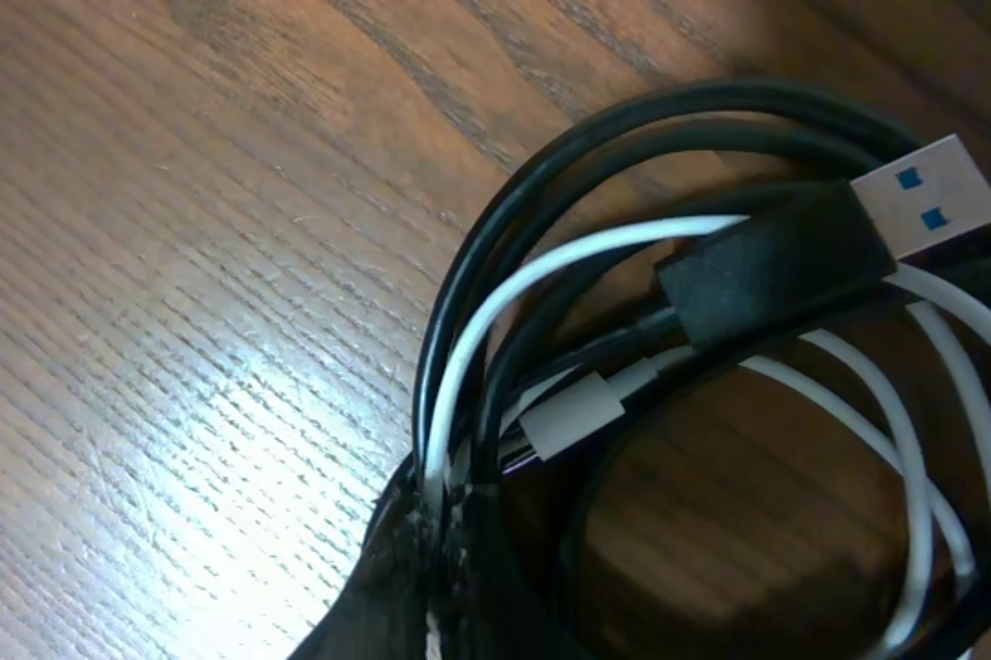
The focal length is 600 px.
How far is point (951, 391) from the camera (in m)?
0.099
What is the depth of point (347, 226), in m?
0.112
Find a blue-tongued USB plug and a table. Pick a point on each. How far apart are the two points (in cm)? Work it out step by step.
Blue-tongued USB plug: at (925, 193), depth ≈ 7.8 cm
Table: at (116, 275), depth ≈ 12.0 cm
Difference across the image ≈ 12.8 cm
Depth difference = 12.0 - 7.8 = 4.2 cm
Straight-line distance = √(difference across the image² + depth difference²) = √(12.8² + 4.2²) = 13.5 cm
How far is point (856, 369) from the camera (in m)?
0.099
